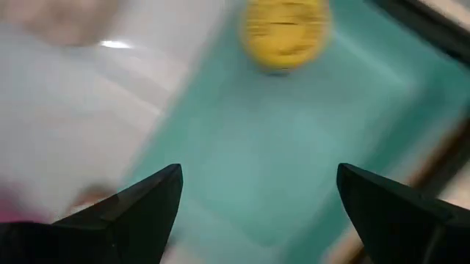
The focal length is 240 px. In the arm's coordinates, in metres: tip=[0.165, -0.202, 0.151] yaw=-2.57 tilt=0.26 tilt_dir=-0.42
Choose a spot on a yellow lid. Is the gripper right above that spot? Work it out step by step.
Yellow lid: pixel (286, 25)
Going straight down, the gripper lands at: (269, 130)
Offset right in the image ≈ 0.011 m
Offset up in the image ≈ 0.078 m
Image right, in the arm's axes = (cos(yaw), sin(yaw)) = (cos(-2.57), sin(-2.57)) = (-0.841, -0.541)
Image up, in the arm's axes = (-sin(yaw), cos(yaw)) = (0.541, -0.841)
Move = offset right × image right + offset up × image up = 0.011 × (-0.841, -0.541) + 0.078 × (0.541, -0.841) = (0.033, -0.072) m
Target = tip + move = (0.165, -0.202) + (0.033, -0.072) = (0.198, -0.274) m
Length of the move = √(0.033² + (-0.072)²) = 0.079 m
Lined up (within 0.02 m)? 0.079 ≥ 0.02, so no
